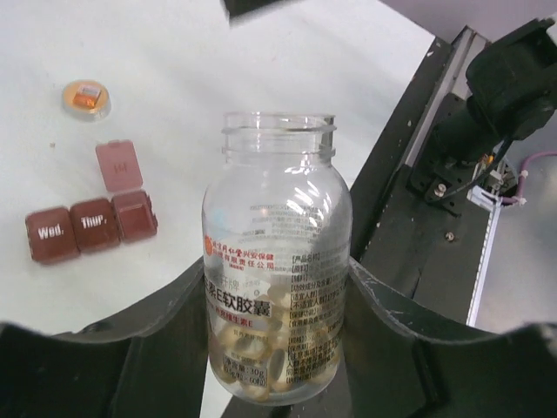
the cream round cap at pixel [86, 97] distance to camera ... 12.3 inches
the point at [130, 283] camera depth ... 10.4 inches
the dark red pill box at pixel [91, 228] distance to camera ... 10.0 inches
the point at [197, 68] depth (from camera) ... 15.2 inches
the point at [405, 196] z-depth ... 15.0 inches
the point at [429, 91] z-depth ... 19.6 inches
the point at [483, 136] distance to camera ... 14.5 inches
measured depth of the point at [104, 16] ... 15.0 inches
